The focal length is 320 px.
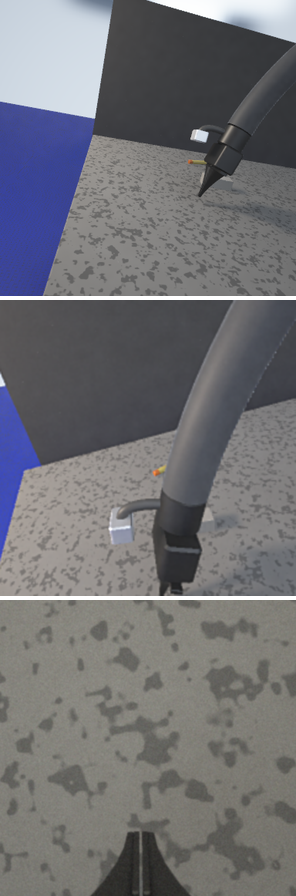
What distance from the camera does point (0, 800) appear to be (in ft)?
0.447

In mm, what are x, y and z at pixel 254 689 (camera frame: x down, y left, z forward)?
(-23, -40, 123)

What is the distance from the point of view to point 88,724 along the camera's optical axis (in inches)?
5.17

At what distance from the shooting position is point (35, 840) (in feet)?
0.438

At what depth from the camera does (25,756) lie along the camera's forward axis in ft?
0.443

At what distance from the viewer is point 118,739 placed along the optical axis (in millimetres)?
129

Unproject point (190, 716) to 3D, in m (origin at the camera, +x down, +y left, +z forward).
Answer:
(-0.013, -0.017, 0.126)

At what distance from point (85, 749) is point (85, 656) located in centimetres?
3.9

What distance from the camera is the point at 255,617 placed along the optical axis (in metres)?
0.123

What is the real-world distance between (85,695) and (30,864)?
2.94 inches

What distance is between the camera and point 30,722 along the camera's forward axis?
13.5 centimetres

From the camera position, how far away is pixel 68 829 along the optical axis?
13.2 centimetres

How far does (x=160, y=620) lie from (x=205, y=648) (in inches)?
0.87

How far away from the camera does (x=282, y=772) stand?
4.75 inches

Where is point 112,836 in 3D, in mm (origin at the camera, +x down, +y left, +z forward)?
(36, 14, 129)
